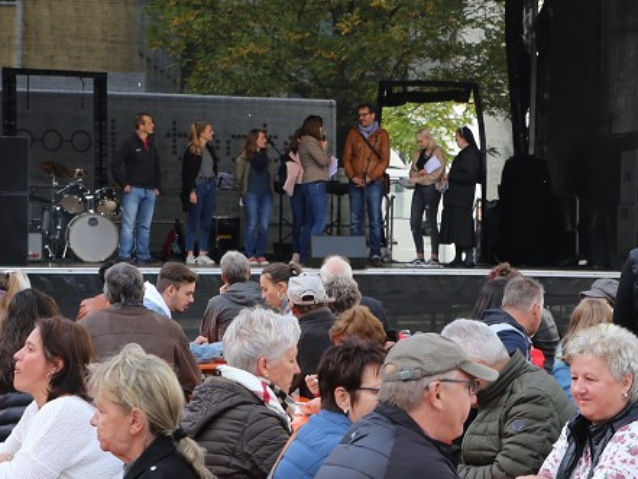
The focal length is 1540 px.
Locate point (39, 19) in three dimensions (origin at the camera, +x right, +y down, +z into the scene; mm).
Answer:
(-3208, -2527, 17832)

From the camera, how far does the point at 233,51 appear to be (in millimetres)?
23494

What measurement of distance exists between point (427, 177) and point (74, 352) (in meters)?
13.6

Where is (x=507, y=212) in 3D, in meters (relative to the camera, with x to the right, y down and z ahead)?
(2.16, -0.32, 17.61)

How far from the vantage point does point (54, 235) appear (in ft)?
58.2

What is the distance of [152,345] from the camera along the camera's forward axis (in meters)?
7.39

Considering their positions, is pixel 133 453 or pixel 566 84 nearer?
pixel 133 453

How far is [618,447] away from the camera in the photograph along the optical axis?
4.69 meters

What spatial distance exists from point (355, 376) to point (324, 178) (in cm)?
1351

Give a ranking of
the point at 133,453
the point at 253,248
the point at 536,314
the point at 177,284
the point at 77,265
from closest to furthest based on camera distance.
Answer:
1. the point at 133,453
2. the point at 536,314
3. the point at 177,284
4. the point at 77,265
5. the point at 253,248

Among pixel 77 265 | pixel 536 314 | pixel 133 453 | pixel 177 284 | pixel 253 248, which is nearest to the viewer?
pixel 133 453

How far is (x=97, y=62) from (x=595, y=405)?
47.1ft

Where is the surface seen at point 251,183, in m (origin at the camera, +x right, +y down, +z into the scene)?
(-0.80, -0.67, 18.25)

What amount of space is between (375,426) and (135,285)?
13.8ft

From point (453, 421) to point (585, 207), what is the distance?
13478mm

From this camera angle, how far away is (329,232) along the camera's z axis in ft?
61.7

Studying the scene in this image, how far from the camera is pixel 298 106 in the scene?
1991cm

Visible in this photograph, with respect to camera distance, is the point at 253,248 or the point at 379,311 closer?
the point at 379,311

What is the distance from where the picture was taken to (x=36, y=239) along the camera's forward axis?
58.4 feet

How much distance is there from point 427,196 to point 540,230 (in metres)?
1.71

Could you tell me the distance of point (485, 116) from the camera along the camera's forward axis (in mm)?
19234

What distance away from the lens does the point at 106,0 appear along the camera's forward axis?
719 inches

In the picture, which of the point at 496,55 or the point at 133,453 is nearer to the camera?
the point at 133,453
